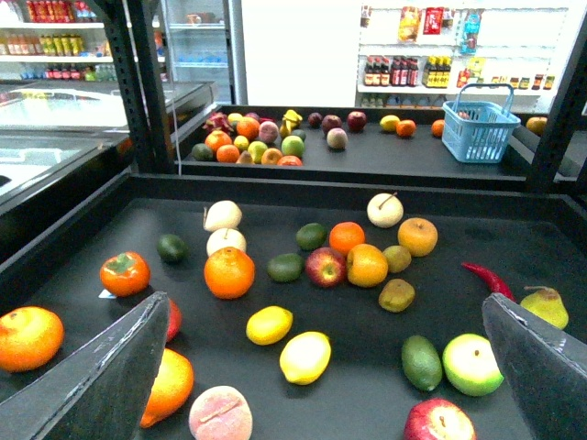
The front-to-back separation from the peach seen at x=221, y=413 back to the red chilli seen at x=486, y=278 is 30.2 cm.
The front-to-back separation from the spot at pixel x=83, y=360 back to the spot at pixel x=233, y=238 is 70.4 cm.
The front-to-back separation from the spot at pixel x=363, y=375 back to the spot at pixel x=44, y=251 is 17.5 cm.
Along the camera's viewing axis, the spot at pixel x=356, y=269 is 71.5 cm out.
